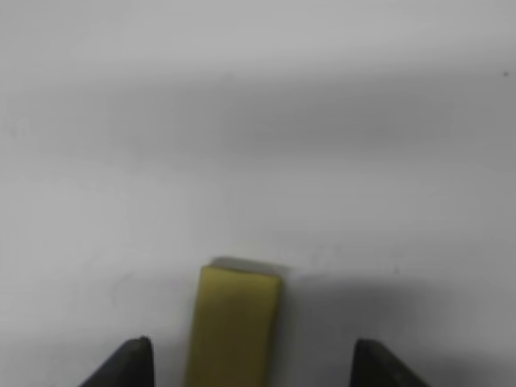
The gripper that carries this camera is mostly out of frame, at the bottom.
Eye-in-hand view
<question>Measured only along the gripper's pointing direction, how far away from the fingertips is the eraser seen at (x=233, y=334)? Reply in plain English.</question>
<answer>Around 15 mm to go.</answer>
<question>How much up or down, in end-effector terms, separates the jaws' aim from the eraser seen at (x=233, y=334)? Reply in plain English.</question>
<answer>2 mm up relative to the gripper axis.</answer>
<question>How far left or right of the fingertips is the eraser seen at (x=233, y=334)? Reply in plain English.</question>
<answer>4 mm left.</answer>
